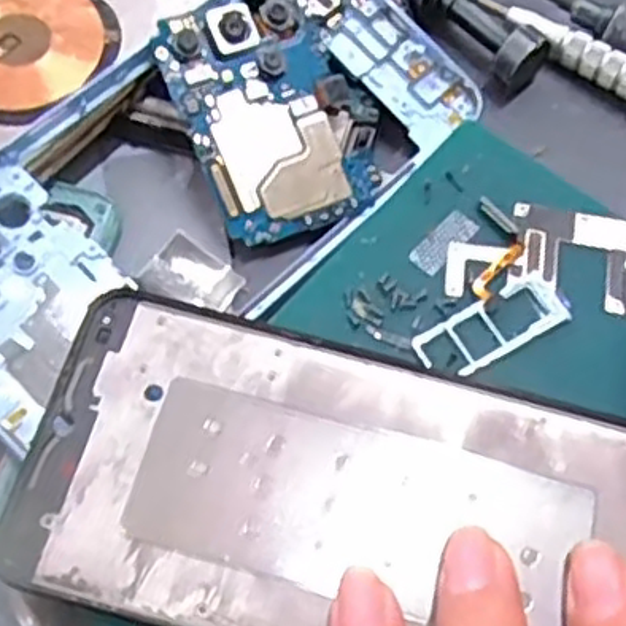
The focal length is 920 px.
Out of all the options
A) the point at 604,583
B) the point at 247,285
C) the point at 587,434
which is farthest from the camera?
the point at 247,285

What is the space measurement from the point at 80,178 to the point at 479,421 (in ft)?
0.432

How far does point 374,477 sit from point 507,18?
0.163 metres

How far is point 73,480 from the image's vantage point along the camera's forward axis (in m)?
0.200

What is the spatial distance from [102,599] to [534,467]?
10.0 centimetres

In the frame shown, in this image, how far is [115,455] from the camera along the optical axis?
0.668ft

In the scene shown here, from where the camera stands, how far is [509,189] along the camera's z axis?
0.822 ft

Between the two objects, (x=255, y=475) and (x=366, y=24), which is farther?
(x=366, y=24)

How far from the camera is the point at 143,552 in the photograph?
194 millimetres

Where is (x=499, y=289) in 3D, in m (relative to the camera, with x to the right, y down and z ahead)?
(0.047, -0.006, 0.233)

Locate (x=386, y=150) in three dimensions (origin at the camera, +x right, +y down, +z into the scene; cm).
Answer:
(2.2, -4.8, 27.7)

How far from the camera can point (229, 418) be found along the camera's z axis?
0.209m

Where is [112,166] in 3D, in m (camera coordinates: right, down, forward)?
(-0.057, -0.041, 0.264)

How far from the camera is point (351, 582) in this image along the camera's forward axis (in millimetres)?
188

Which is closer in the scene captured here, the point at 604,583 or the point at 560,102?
the point at 604,583

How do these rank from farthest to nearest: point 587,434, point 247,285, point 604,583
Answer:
point 247,285
point 587,434
point 604,583

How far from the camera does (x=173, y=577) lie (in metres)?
0.191

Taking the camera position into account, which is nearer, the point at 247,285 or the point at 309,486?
the point at 309,486

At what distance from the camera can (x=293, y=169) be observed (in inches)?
10.06

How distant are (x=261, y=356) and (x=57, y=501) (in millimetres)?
57

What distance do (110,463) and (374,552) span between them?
0.203ft

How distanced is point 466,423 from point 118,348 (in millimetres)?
83

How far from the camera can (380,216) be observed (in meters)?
0.244
